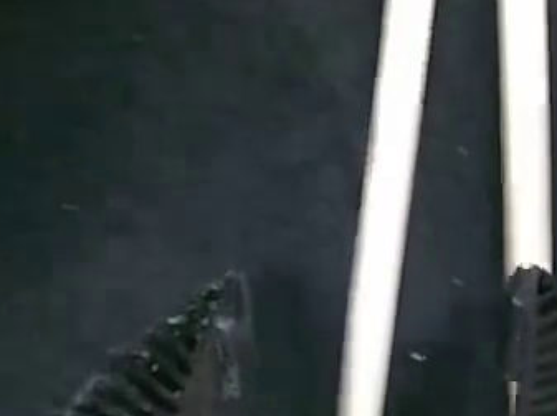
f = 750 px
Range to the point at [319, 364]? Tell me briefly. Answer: 14.0 cm, roughly.
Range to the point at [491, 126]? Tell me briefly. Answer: 12.9 cm, roughly.
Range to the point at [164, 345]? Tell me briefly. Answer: 11.0 cm, roughly.
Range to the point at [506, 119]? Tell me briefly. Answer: 12.8 cm, roughly.
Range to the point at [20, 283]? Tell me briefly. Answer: 13.1 cm, roughly.
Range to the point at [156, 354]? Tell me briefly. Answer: 10.8 cm, roughly.
